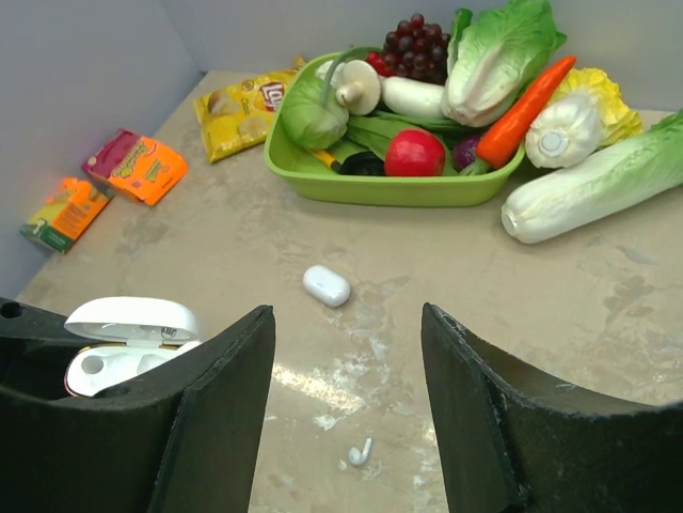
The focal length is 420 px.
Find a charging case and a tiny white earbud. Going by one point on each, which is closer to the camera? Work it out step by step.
Charging case: pixel (136, 333), depth ≈ 17.3 cm
Tiny white earbud: pixel (356, 459), depth ≈ 42.1 cm
Compare the depths: 17.3 < 42.1
Closer: charging case
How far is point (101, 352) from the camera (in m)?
0.170
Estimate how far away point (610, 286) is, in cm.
47.0
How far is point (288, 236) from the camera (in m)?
0.603
